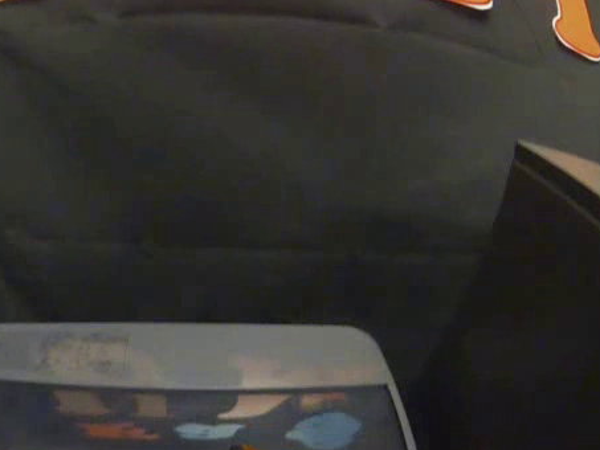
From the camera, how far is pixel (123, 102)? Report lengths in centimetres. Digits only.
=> 49.7
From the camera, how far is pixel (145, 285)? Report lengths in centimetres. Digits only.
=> 63.6
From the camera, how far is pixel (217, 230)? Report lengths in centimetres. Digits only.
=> 60.8
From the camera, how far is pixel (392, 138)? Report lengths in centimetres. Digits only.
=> 57.9
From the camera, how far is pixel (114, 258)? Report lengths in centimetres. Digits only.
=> 60.5
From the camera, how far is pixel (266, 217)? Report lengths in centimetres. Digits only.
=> 61.0
